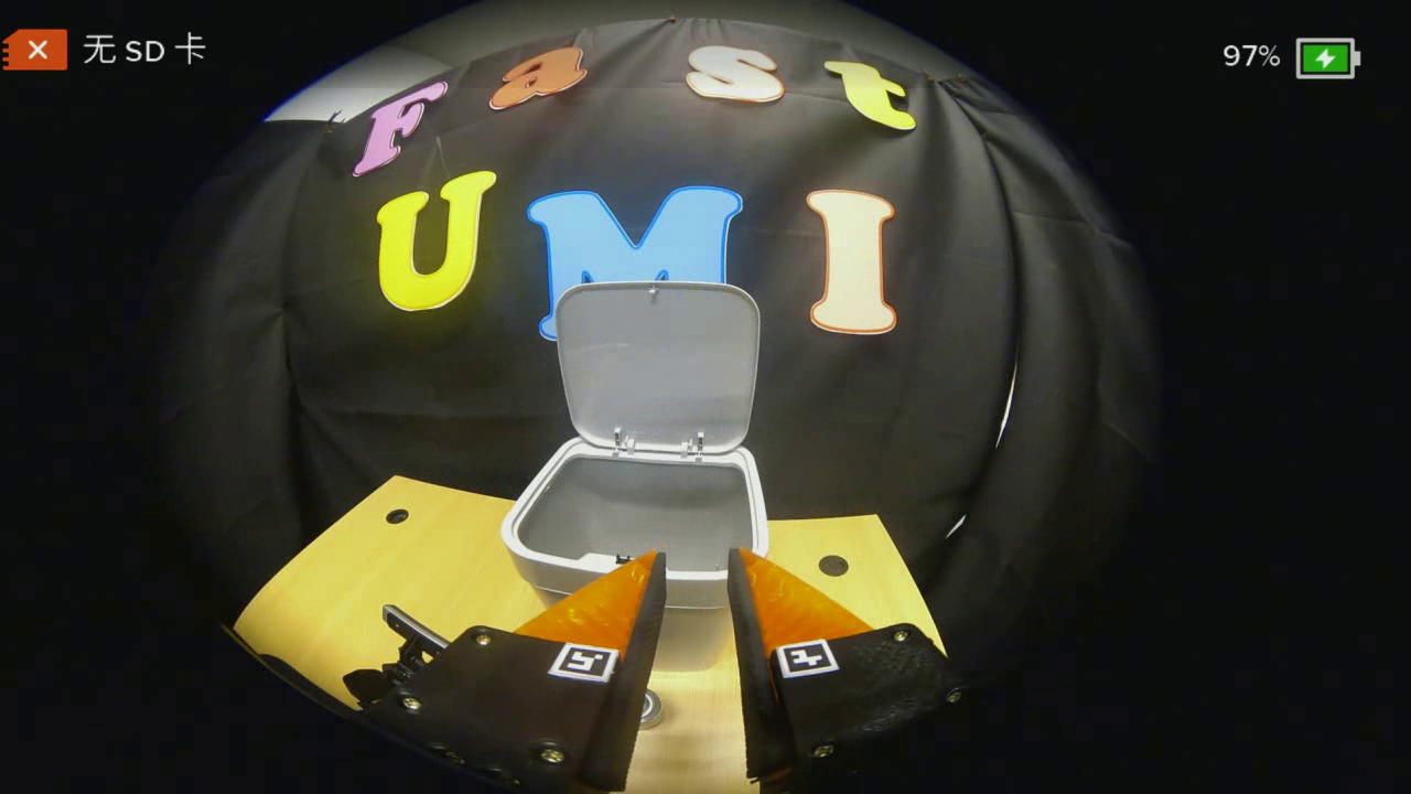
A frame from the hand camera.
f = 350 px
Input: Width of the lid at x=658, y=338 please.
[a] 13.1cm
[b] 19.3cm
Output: [b]
